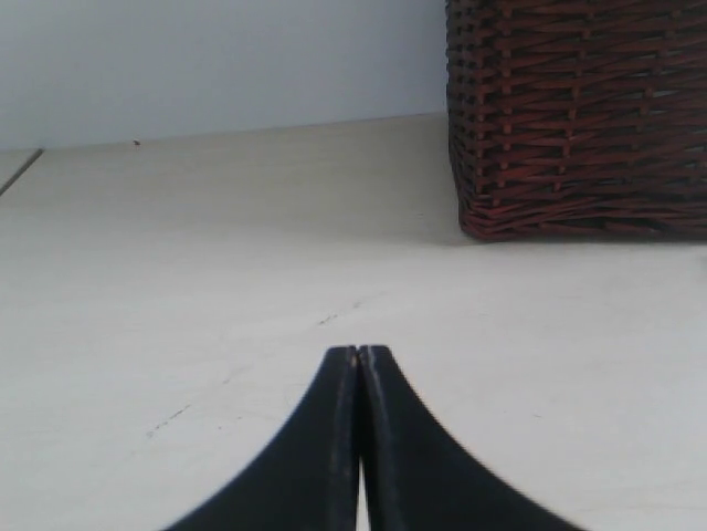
what depth is the spot at (599, 55) at
(in mm) 341 millimetres
Distance between the spot at (137, 197) and the spot at (599, 55) please
(in mm) 439 millimetres
Given the spot at (278, 366) and the spot at (350, 159), return the one closer to the camera. the spot at (278, 366)
Distance of the spot at (590, 111) relative to the spot at (350, 159) (mm)? 272 millimetres
How much farther away does the spot at (137, 197) sit than the spot at (590, 111) (mm)? 196 millimetres
